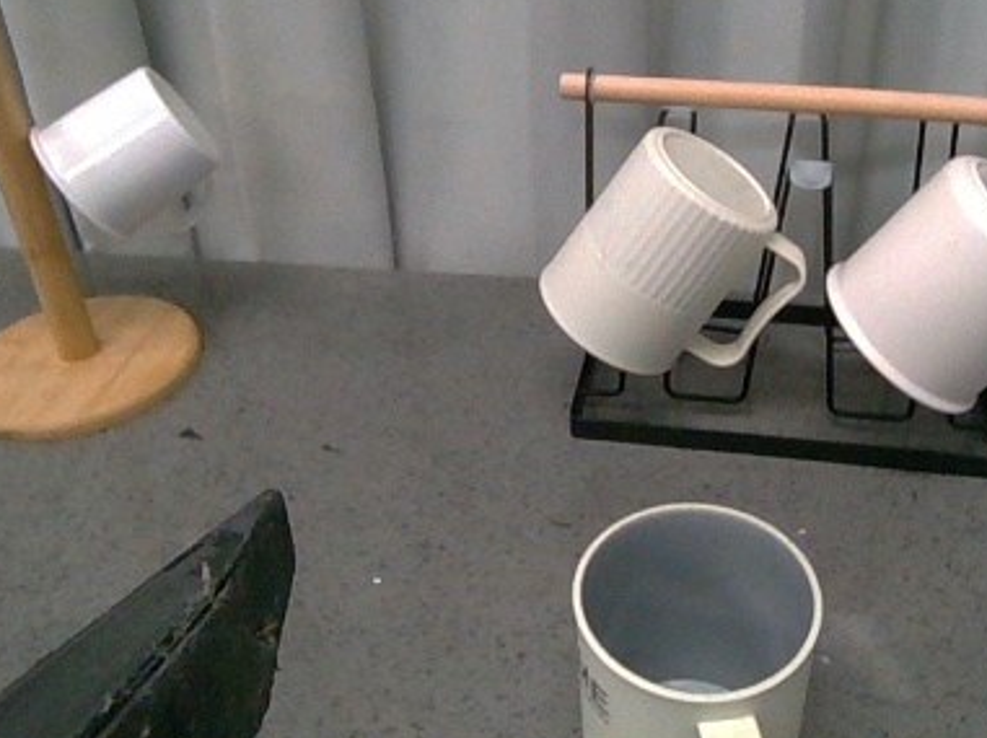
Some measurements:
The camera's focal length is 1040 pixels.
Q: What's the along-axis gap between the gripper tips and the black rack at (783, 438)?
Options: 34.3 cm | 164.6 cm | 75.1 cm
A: 34.3 cm
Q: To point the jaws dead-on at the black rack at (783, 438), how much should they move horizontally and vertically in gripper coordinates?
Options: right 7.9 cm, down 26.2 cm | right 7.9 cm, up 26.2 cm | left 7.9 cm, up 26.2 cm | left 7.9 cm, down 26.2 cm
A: right 7.9 cm, down 26.2 cm
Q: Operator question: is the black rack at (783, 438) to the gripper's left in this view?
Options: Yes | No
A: No
